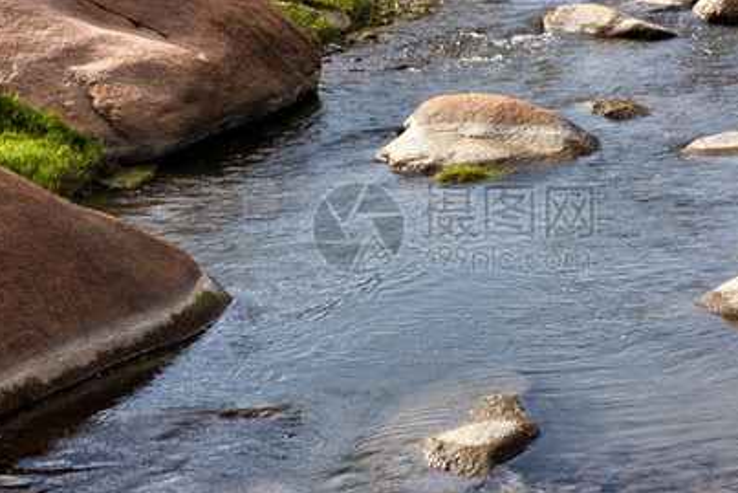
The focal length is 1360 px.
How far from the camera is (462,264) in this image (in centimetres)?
1798

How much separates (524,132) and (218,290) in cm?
706

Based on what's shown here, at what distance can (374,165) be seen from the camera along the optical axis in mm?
22023

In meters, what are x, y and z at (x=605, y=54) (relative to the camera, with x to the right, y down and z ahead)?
(4.88, -3.98, 27.81)

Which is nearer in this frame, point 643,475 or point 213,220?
point 643,475

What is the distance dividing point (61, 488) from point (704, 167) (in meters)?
12.0

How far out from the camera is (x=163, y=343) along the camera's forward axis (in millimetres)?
15724

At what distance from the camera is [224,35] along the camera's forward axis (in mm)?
24337

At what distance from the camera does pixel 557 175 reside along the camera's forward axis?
20.9 m

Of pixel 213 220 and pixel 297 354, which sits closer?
pixel 297 354

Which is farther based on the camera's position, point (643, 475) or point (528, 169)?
point (528, 169)

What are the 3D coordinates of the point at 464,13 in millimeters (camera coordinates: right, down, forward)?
(2246, -5476, 31857)

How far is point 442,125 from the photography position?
2252cm

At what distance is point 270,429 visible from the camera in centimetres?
1371

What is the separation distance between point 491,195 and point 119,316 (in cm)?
698

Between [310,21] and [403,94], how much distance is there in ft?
15.3

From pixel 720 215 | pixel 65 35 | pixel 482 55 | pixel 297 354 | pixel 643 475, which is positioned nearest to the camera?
pixel 643 475

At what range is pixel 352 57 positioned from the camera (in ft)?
93.5

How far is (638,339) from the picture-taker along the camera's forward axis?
1530cm

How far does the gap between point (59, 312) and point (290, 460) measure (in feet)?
11.0

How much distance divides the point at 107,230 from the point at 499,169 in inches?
295

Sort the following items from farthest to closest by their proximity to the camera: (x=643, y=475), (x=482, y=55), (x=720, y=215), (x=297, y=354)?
(x=482, y=55) → (x=720, y=215) → (x=297, y=354) → (x=643, y=475)

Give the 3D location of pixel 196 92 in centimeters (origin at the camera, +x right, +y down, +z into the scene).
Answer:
(-286, -257, 2291)
